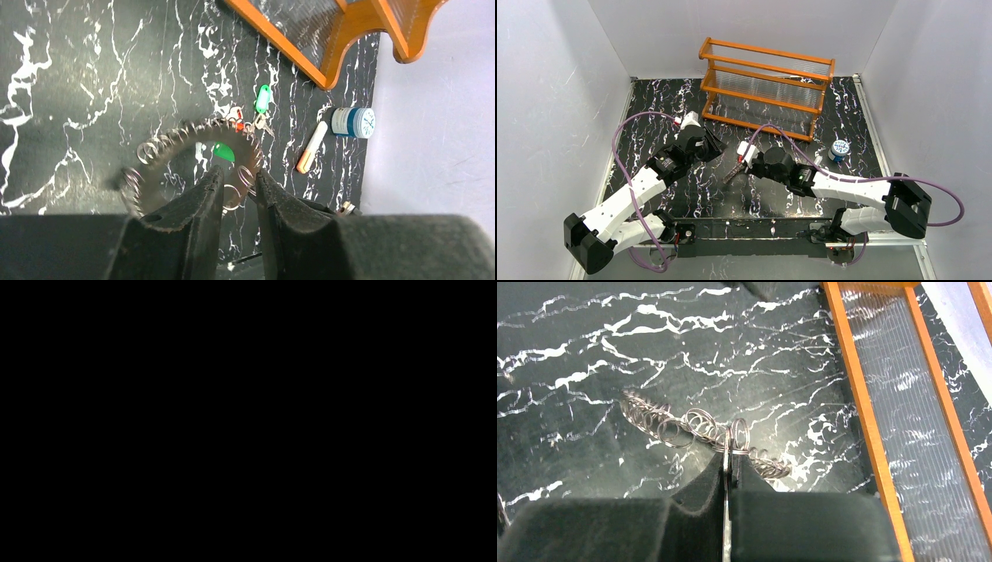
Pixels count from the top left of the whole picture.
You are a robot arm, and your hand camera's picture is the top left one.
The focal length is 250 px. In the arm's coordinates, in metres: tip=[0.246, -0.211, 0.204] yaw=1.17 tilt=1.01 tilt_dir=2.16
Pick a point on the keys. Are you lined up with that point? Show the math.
Keys: at (264, 99)
Spot straight below the gripper: (132, 145)
Offset right in the picture: about 0.206 m
Offset up in the picture: about 0.063 m
Picture right, in the arm's axes = (cos(yaw), sin(yaw)) = (cos(1.17), sin(1.17)) = (0.390, 0.921)
Picture up, in the arm's axes = (-sin(yaw), cos(yaw)) = (-0.921, 0.390)
Move = offset right * picture right + offset up * picture up = 0.206 * (0.390, 0.921) + 0.063 * (-0.921, 0.390) = (0.022, 0.214) m
Goal = tip + move = (0.246, -0.211) + (0.022, 0.214) = (0.268, 0.003) m
Length of the move = sqrt(0.022^2 + 0.214^2) = 0.215 m
Lined up (within 0.02 m)? 0.215 >= 0.02, so no
